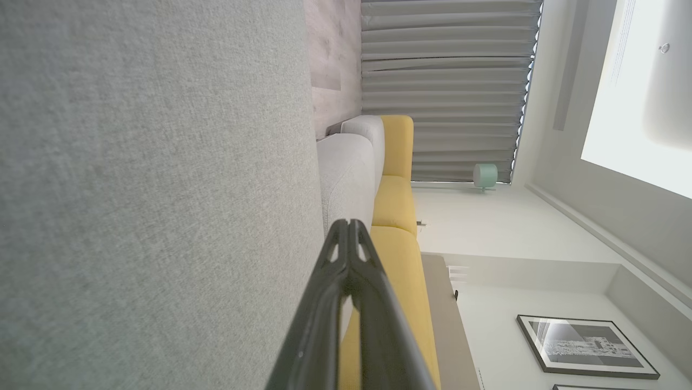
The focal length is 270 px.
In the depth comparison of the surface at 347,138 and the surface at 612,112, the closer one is the surface at 347,138.
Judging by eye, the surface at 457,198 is 3.1m from the camera.
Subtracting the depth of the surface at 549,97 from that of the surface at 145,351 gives -2.9m.
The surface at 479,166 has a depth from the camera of 3.1m.
